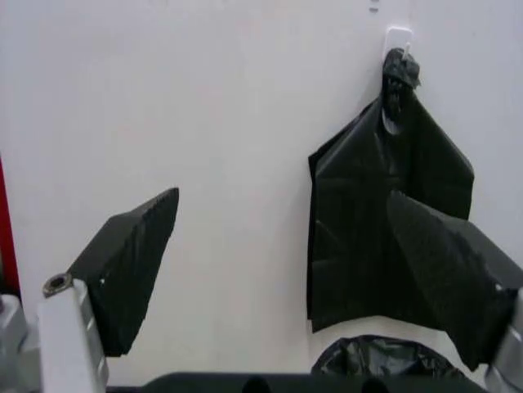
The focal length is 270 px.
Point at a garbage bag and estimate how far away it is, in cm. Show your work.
Location: (393, 147)
Edges: (312, 189), (471, 192)
Span in pixels = sqrt((471 - 312)^2 + (192 - 189)^2) = 159 px
True span ≈ 30.3 cm
Distance from the camera = focal length * true span / span in pixels = 270 * 30.3 / 159 = 51.5 cm
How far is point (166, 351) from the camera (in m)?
0.603
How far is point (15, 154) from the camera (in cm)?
51.7
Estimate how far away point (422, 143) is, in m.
0.499
